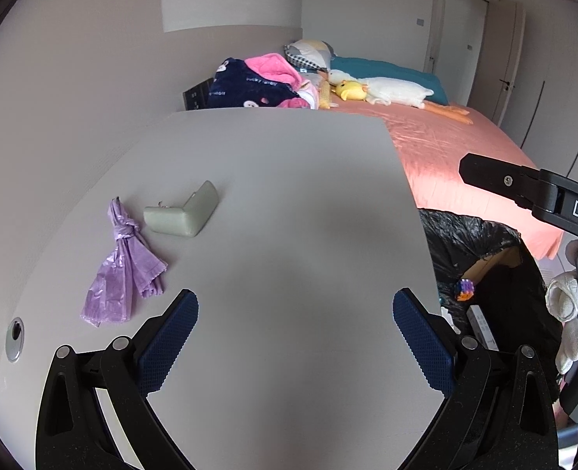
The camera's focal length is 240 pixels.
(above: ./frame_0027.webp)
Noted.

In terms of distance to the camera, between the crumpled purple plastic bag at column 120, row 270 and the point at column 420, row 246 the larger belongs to the point at column 420, row 246.
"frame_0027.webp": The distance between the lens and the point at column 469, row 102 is 89.3 inches.
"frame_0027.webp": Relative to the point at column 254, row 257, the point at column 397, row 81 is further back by 42.6 inches.
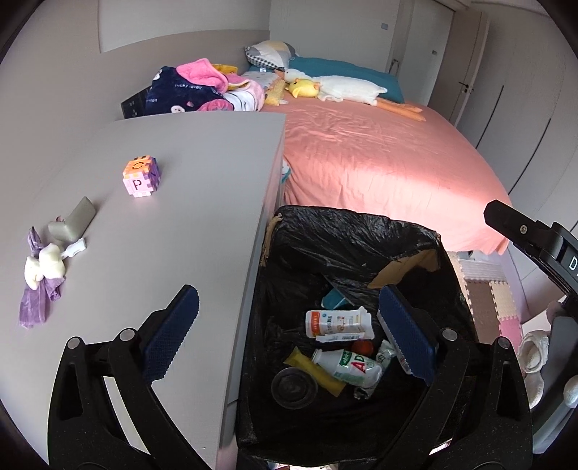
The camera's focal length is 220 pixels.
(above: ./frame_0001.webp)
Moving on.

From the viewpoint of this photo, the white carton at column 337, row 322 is 17.0 inches away.
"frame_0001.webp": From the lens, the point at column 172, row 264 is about 7.5 inches away.
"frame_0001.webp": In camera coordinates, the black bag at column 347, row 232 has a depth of 14.9 inches.
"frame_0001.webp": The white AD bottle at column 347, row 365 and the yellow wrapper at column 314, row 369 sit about 2.5 inches from each other.
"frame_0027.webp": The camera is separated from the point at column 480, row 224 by 14.1 inches.
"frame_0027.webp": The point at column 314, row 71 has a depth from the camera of 60.3 inches.
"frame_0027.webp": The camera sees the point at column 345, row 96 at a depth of 51.2 inches.
